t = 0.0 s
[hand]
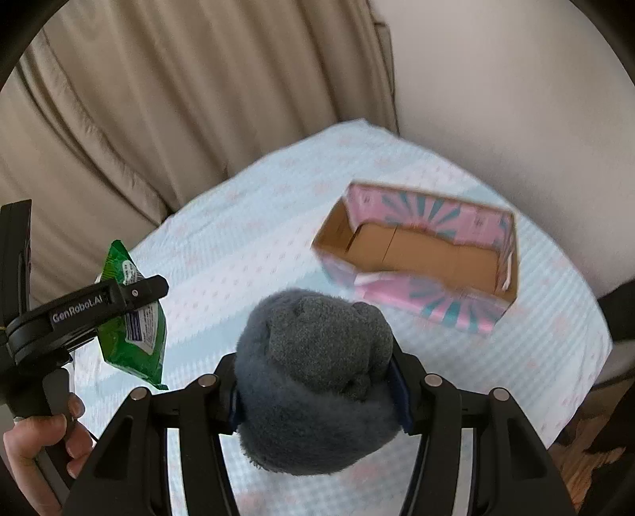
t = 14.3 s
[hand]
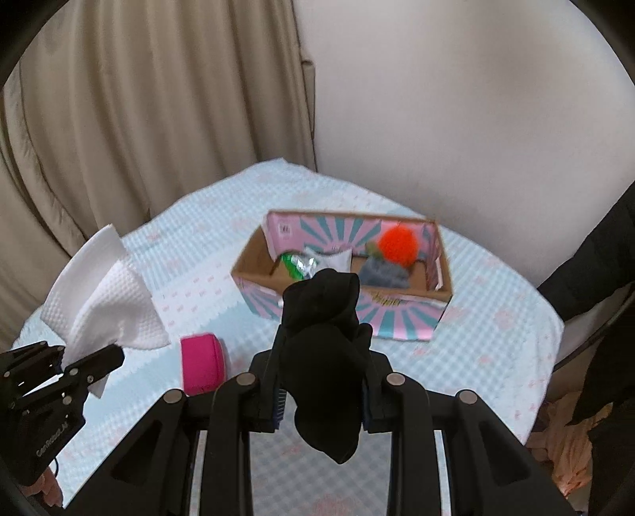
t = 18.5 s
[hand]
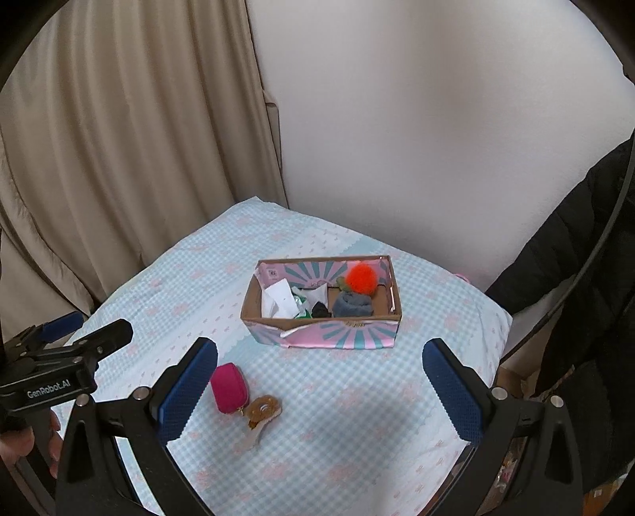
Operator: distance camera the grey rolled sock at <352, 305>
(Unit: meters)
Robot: 0.498 m
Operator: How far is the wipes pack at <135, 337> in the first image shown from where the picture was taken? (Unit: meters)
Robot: 0.138 m
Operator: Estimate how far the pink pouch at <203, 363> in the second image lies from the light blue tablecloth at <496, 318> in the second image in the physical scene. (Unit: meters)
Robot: 0.496 m
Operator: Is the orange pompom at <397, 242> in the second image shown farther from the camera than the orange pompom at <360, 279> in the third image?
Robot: No
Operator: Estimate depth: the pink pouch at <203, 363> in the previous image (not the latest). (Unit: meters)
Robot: 0.322 m
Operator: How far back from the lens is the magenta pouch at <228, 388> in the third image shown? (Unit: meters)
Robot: 0.432 m
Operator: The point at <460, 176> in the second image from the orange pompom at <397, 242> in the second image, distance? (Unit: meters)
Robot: 0.376 m
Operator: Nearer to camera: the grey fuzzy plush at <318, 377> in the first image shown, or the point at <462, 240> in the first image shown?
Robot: The grey fuzzy plush at <318, 377> in the first image shown
